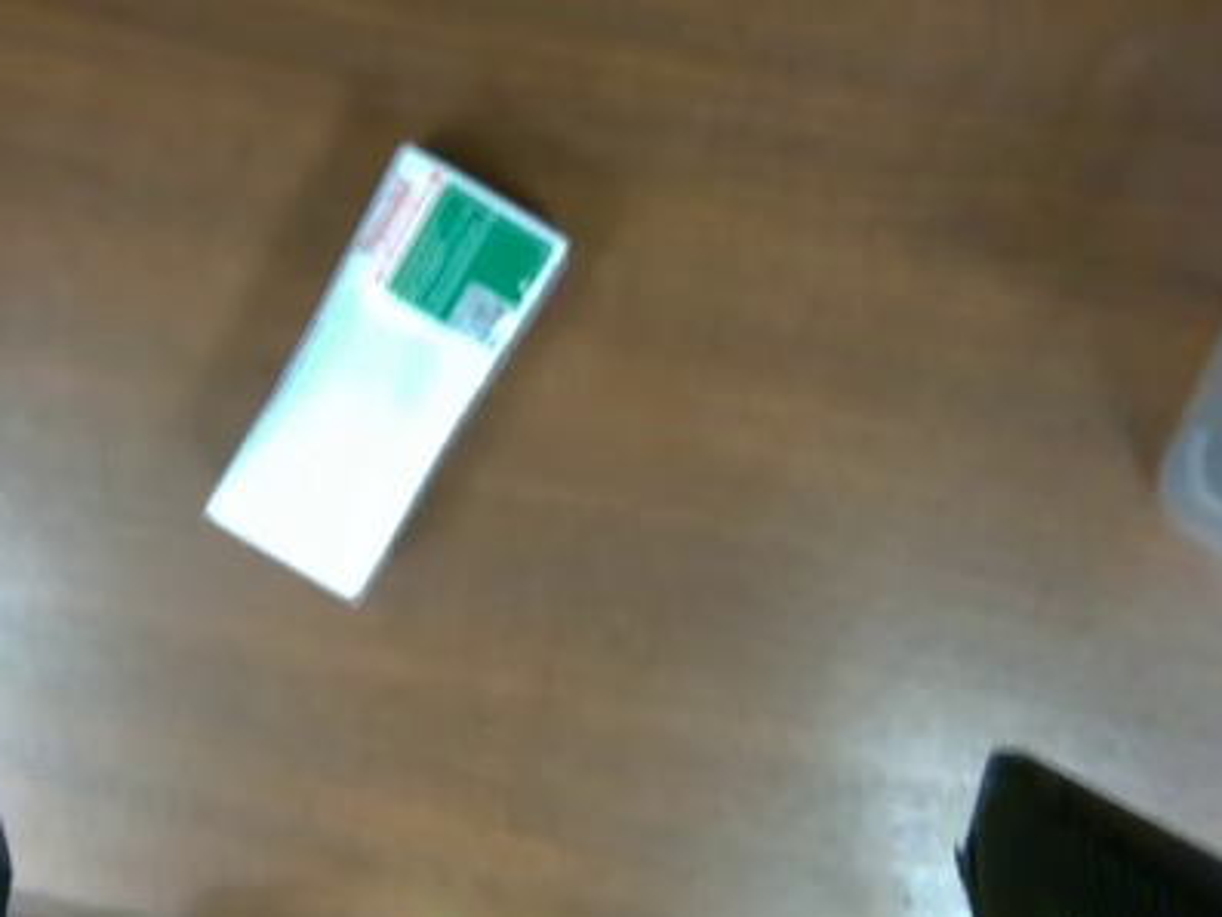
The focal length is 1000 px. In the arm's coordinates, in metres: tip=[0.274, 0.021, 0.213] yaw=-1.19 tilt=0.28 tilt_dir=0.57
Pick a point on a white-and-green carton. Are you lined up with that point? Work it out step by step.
White-and-green carton: pixel (392, 367)
Where the gripper would land: (532, 437)
Error right in the image ~ -0.040 m
Error up in the image ~ 0.025 m
Image right, in the arm's axes = (cos(yaw), sin(yaw)) = (cos(-1.19), sin(-1.19)) = (0.372, -0.928)
Image up, in the arm's axes = (-sin(yaw), cos(yaw)) = (0.928, 0.372)
Move = error right * image right + error up * image up = -0.040 * (0.372, -0.928) + 0.025 * (0.928, 0.372) = (0.008, 0.046) m
Target = tip + move = (0.274, 0.021) + (0.008, 0.046) = (0.282, 0.067) m
Distance to move = sqrt(0.008**2 + 0.046**2) = 0.047 m
Lined up (within 0.02 m)? 0.047 >= 0.02, so no
